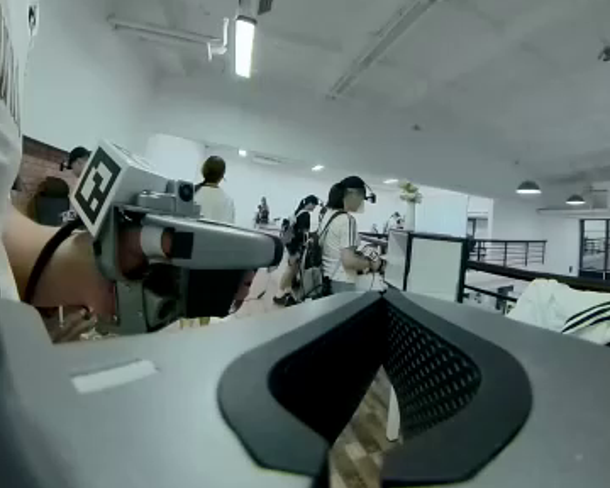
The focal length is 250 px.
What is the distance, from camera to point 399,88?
11.535ft

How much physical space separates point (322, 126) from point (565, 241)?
7.069 m

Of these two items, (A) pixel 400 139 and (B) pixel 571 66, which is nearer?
(B) pixel 571 66

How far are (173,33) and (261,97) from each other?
225.4 centimetres

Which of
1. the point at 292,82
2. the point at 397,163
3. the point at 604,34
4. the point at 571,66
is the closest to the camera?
the point at 604,34

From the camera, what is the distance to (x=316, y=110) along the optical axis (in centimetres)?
434.3

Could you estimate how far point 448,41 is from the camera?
2117mm

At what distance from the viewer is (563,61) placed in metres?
1.611

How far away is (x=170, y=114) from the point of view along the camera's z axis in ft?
14.110

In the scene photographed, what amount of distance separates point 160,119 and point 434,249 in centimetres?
502.6

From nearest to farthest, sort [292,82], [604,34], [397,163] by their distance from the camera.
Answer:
[604,34] < [292,82] < [397,163]

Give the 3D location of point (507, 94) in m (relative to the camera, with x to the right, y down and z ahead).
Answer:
(3.146, -2.280, 2.726)

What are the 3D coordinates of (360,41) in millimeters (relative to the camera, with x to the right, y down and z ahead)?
(554, -2508, 2521)

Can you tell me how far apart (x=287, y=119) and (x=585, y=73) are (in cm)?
501.9

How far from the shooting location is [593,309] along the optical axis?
37.1cm

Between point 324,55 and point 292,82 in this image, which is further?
point 292,82

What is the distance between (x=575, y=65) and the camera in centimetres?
154.7

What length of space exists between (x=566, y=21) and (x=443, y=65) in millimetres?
1759

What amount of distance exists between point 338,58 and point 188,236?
3871mm

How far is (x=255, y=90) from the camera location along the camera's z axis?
13.715 ft

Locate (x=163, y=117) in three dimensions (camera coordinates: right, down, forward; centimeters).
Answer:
(-271.8, -209.4, 431.8)

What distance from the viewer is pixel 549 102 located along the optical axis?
98.45 inches

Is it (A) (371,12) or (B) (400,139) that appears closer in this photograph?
(A) (371,12)
